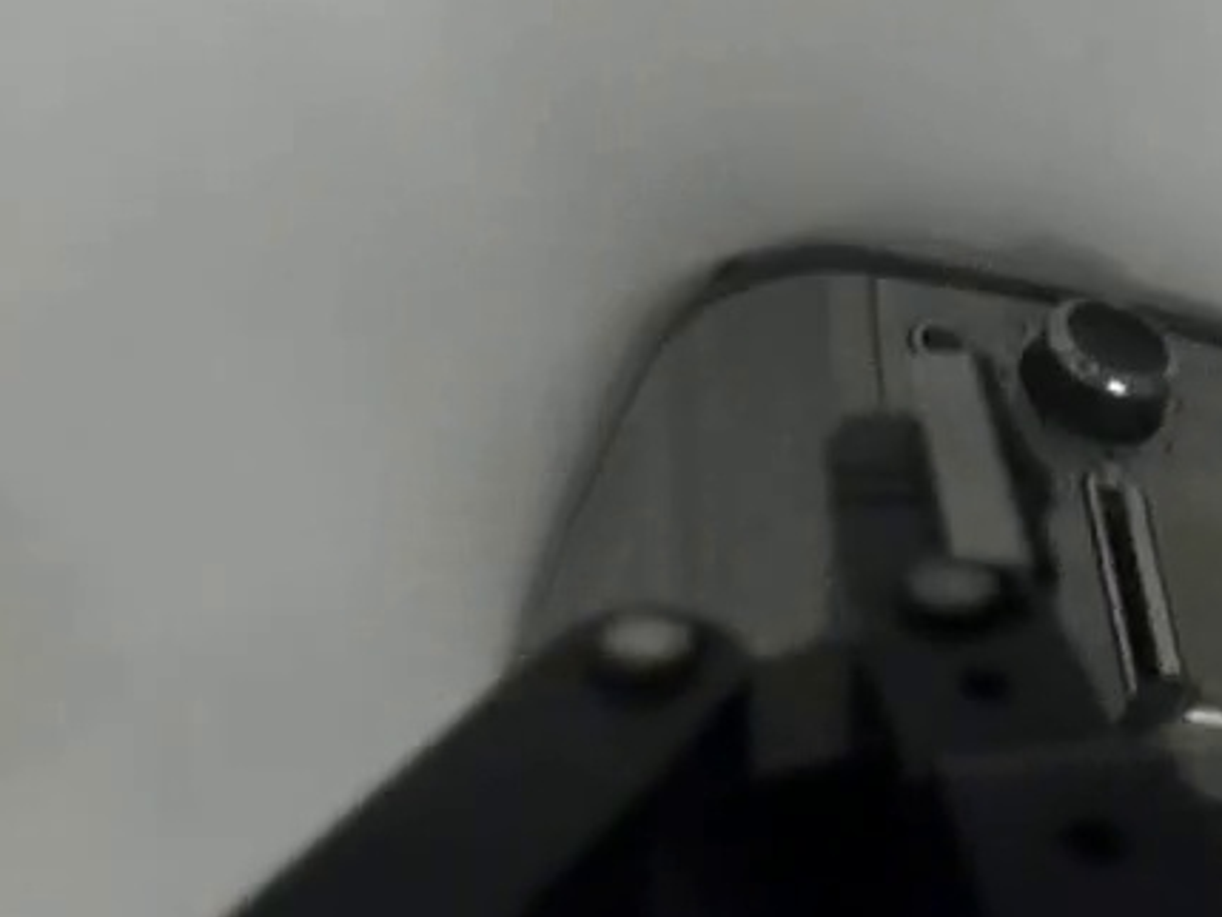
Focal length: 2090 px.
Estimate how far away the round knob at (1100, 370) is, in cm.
37.5
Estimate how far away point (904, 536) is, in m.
0.143
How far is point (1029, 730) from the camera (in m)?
0.113
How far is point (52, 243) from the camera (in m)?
0.417
